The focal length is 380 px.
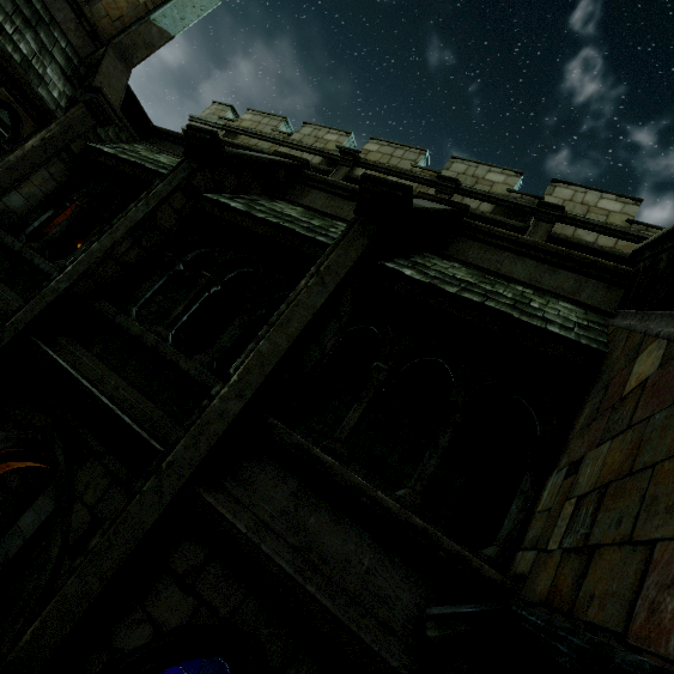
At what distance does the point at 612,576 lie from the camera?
167cm

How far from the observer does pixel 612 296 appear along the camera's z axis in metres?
5.64

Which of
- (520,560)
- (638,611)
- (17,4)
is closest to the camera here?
(638,611)

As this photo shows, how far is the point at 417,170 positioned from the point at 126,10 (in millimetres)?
8439

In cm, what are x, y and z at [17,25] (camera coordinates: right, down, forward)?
(-571, -555, 666)

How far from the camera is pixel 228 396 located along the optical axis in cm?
407

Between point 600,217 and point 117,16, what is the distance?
12.6 m

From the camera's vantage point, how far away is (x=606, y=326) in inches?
190

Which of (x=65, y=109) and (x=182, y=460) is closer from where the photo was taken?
(x=182, y=460)

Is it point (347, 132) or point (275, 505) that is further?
point (347, 132)

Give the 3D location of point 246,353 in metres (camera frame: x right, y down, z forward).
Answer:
(-1.03, 0.18, 4.26)

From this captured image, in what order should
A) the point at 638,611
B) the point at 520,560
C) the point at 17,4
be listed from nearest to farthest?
the point at 638,611, the point at 520,560, the point at 17,4

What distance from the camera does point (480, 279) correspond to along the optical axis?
18.1 ft

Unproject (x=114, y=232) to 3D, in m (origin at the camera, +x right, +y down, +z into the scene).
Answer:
(-3.44, -1.61, 5.81)

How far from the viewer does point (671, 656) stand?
44.3 inches

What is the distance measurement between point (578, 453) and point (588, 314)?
273cm

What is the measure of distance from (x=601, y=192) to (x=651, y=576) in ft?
38.4

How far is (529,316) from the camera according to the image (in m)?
4.45

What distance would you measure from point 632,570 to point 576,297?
504 cm

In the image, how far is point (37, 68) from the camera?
698 centimetres

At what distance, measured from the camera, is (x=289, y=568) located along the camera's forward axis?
10.6 ft

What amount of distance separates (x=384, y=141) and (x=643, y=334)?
1202cm
